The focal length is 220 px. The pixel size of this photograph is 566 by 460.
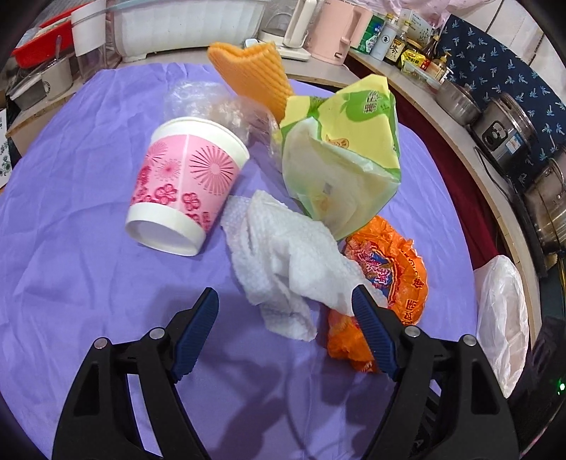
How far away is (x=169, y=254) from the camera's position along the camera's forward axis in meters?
0.135

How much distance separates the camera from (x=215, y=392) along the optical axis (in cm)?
10.2

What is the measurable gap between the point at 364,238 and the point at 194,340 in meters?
0.145

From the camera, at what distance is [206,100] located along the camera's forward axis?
0.492ft

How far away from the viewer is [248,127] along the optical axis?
18.4 cm

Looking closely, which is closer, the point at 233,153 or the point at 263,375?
the point at 263,375

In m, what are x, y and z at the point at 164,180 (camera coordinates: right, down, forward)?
(-0.067, -0.028, 0.108)

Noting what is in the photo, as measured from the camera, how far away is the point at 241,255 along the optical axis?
0.399 feet

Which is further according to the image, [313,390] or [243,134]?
[243,134]

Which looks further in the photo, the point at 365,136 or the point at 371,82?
the point at 371,82

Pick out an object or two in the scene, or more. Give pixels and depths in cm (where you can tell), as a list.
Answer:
- table [71, 283]
- yellow-green bag [347, 149]
- pink paper cup [184, 187]: 11.1 cm
- crumpled white paper towel [283, 262]: 12.8 cm
- orange ribbed sponge [251, 71]: 11.1 cm

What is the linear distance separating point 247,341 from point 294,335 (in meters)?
0.031

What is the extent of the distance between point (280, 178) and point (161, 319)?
5.99 inches

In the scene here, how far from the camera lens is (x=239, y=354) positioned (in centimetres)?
11.9

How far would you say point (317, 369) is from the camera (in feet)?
0.415

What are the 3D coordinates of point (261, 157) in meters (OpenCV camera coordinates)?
(-0.022, -0.070, 0.203)

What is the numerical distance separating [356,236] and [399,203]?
108 mm

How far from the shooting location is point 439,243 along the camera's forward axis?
0.750 feet
